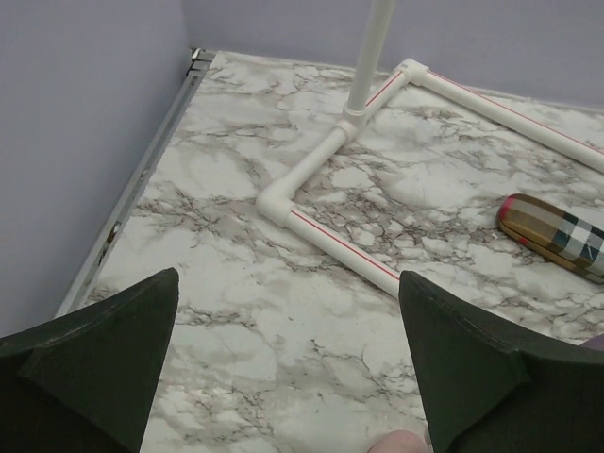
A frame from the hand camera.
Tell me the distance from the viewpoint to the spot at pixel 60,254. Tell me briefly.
It's 41.4 cm away.
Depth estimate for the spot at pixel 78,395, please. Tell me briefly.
8.3 cm or so.
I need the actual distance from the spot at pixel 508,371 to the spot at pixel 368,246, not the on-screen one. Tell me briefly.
That's roughly 38.8 cm.
